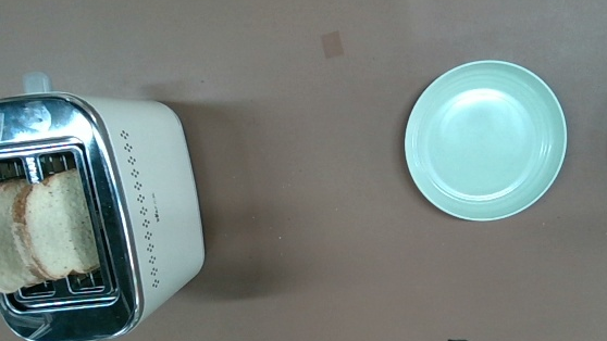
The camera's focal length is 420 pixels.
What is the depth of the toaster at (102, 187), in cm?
42.3
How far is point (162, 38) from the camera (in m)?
0.542
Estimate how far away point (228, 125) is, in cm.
55.7
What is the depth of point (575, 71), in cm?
52.3
